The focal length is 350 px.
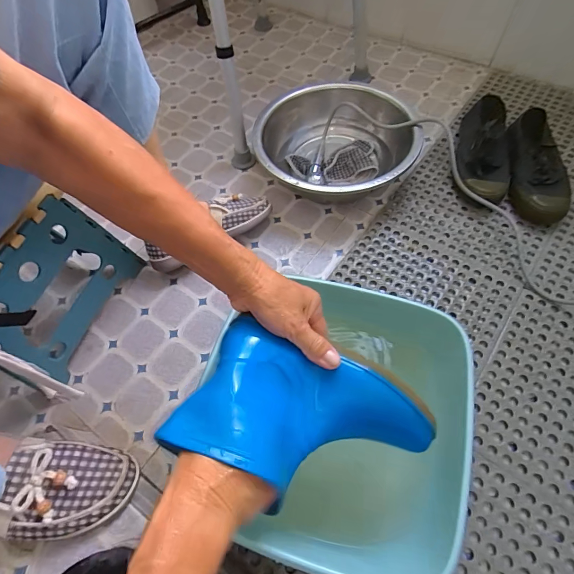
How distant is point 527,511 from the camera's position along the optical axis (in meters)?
0.458

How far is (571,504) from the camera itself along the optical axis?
458 millimetres

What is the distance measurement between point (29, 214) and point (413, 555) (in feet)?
1.995

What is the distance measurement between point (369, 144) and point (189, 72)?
0.600 metres

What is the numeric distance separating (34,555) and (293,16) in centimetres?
142.0

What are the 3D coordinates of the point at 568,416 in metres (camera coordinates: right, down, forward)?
(0.405, 0.186, 0.509)

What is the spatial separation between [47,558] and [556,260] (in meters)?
0.856

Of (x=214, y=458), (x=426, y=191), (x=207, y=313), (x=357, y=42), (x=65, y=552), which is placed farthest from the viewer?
(x=357, y=42)

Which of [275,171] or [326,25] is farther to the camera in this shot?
[326,25]

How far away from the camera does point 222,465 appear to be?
0.886ft

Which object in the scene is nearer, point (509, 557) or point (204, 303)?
point (509, 557)

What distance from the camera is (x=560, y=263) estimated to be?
2.084 feet

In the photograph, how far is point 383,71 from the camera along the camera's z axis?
3.291 ft

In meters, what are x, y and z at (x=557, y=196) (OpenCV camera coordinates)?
(0.504, -0.168, 0.658)

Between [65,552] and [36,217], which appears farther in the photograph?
[36,217]

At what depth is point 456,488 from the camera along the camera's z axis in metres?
0.426

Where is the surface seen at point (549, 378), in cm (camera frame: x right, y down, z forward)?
(39.8, 13.9, 53.7)

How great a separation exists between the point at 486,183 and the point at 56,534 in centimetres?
83.2

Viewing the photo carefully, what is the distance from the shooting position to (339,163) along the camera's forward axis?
76.0 cm

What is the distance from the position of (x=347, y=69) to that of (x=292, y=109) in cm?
28.9

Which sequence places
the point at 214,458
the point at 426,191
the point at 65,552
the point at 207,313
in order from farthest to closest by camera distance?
the point at 426,191 → the point at 207,313 → the point at 65,552 → the point at 214,458

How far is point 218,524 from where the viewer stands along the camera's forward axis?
0.805 ft

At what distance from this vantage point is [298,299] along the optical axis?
34.7cm
